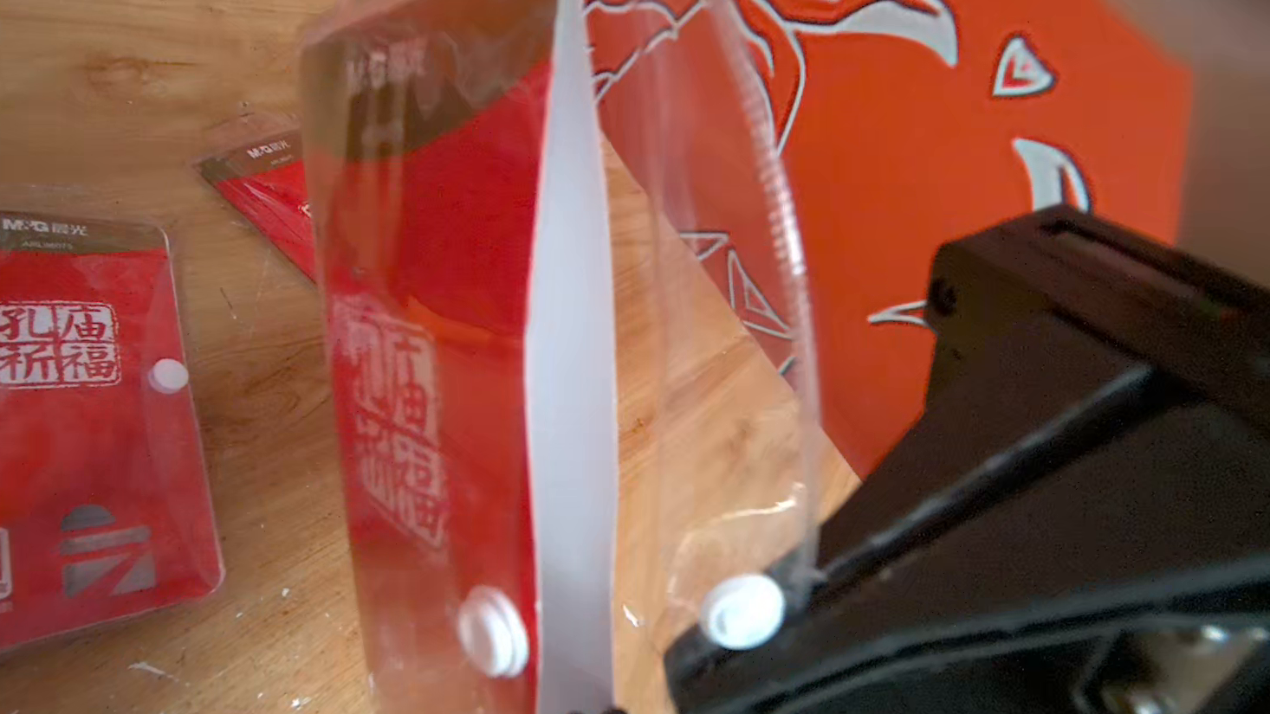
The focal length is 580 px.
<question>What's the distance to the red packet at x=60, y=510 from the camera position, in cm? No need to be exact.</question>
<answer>20</answer>
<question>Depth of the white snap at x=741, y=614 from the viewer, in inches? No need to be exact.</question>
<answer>3</answer>
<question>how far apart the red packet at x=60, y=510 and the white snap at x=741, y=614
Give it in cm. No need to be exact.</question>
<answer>23</answer>
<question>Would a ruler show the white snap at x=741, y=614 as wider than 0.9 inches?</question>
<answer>No</answer>
